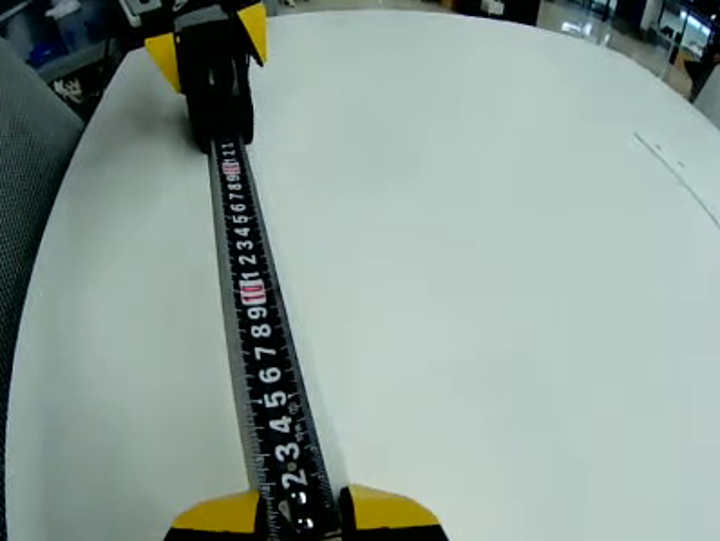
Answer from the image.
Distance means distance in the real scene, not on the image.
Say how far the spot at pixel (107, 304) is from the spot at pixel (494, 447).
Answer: Approximately 7.6 inches.
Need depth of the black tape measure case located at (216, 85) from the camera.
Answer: Approximately 8.5 inches.
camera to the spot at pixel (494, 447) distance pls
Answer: Approximately 5.3 inches.
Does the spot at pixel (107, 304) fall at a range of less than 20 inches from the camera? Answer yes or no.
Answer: Yes.
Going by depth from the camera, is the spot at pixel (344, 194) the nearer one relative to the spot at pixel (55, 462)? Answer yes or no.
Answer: No.
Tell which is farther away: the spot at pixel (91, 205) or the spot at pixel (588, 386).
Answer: The spot at pixel (91, 205).
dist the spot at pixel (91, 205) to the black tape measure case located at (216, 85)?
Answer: Approximately 4.6 inches.
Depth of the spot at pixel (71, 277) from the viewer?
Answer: Approximately 6.8 inches.
